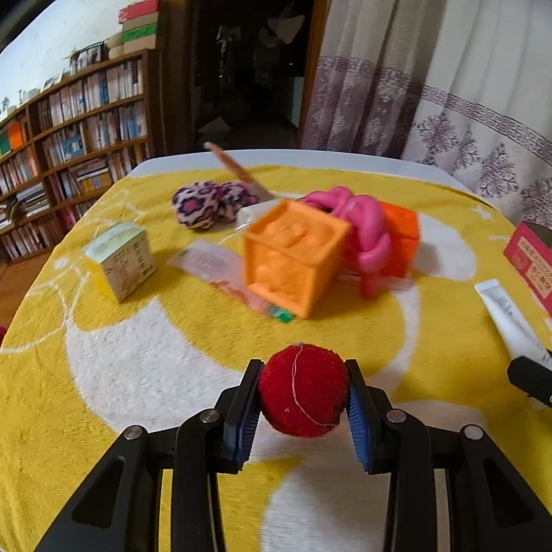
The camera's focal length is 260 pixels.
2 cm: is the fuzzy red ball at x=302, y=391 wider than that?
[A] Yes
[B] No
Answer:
[A]
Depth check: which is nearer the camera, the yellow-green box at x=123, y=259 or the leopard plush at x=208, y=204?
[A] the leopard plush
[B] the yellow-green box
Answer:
[B]
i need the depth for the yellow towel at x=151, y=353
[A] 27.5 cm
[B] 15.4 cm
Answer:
[B]
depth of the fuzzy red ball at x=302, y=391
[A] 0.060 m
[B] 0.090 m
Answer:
[B]
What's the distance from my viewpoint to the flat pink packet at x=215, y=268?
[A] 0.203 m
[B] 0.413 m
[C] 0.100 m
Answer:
[A]
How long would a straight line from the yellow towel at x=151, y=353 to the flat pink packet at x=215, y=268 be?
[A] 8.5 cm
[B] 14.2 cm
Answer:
[A]
